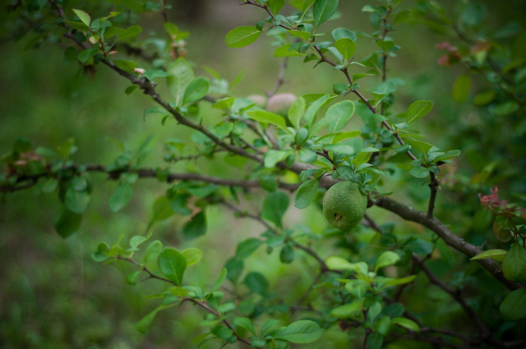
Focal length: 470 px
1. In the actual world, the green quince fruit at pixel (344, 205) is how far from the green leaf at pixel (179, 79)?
20.2 cm or so.
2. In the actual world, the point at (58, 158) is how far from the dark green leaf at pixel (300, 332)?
32.5 cm or so.
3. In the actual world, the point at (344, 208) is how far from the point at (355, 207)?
0.8 cm or so.
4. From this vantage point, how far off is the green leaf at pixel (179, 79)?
44.0 cm from the camera.
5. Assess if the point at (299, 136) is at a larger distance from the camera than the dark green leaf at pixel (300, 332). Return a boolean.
false
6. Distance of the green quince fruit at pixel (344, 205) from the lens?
The depth is 35.0 cm.
